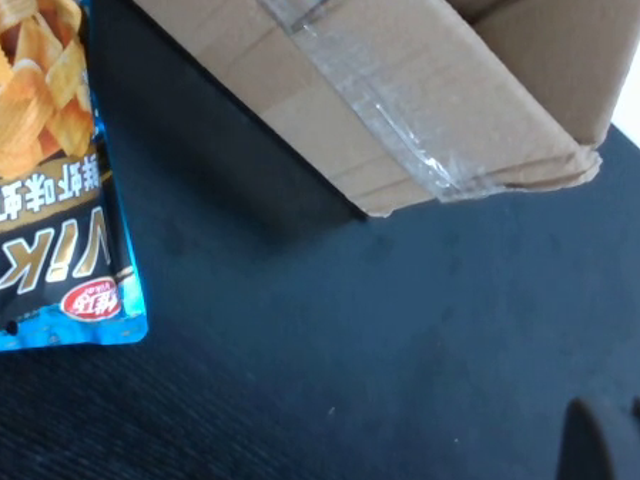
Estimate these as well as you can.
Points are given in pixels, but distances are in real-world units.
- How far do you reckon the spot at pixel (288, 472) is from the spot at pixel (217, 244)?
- Around 5.5in, point to point.
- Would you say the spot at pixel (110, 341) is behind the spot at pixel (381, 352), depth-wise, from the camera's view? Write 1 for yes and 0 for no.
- 0
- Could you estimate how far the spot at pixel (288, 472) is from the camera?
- I'd estimate 19.9in.
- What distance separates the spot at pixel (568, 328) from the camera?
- 25.1in.
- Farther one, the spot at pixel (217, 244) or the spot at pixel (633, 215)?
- It would be the spot at pixel (633, 215).
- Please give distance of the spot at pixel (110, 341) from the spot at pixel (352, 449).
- My estimate is 6.7in.
